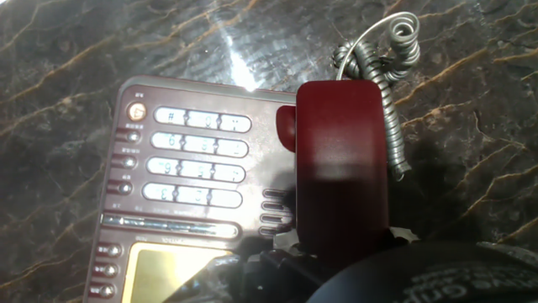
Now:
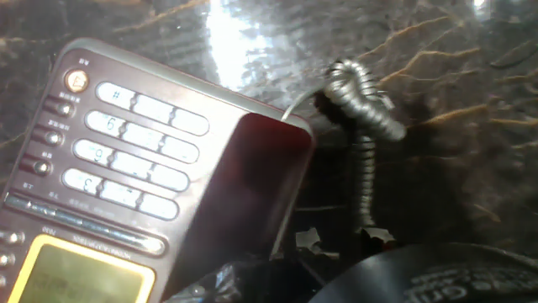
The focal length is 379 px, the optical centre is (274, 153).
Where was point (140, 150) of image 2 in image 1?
[200, 155]
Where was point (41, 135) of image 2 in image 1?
[118, 162]
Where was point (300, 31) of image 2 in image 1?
[307, 27]
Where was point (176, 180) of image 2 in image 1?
[235, 173]
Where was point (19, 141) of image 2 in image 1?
[97, 178]
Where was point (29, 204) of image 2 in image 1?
[121, 220]
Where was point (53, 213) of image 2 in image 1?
[142, 223]
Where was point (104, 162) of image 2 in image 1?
[174, 172]
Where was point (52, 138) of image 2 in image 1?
[128, 162]
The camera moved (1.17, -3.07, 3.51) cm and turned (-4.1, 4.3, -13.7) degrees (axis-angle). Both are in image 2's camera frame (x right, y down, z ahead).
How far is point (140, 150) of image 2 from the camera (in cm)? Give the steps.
Same point in image 1: (200, 155)
Lens distortion: small
With the camera's turn undone = (200, 155) rotated by (4.1, -4.3, 13.7) degrees = (175, 106)
Parallax in y = 106 - 150 = -44 px
Pixels from centre = 106 - 153 = -47 px
Depth = (focal length * move down - pixels from centre * move ahead) / parallax = (379 * (-3.07) - (-47) * 3.51) / (-44) = (-1163.53 - (-164.97)) / (-44) = -998.56 / (-44) = 22.7 cm
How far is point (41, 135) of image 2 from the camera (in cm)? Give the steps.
Same point in image 1: (118, 162)
Lens distortion: small
With the camera's turn undone = (118, 162) rotated by (4.1, -4.3, 13.7) degrees = (89, 93)
Parallax in x = 89 - 41 = 48 px
Pixels from centre = 89 - 274 = -185 px
Depth = (focal length * move right - pixels from centre * move ahead) / parallax = (379 * 1.17 - (-185) * 3.51) / 48 = (443.43 - (-649.35)) / 48 = 1092.78 / 48 = 22.8 cm
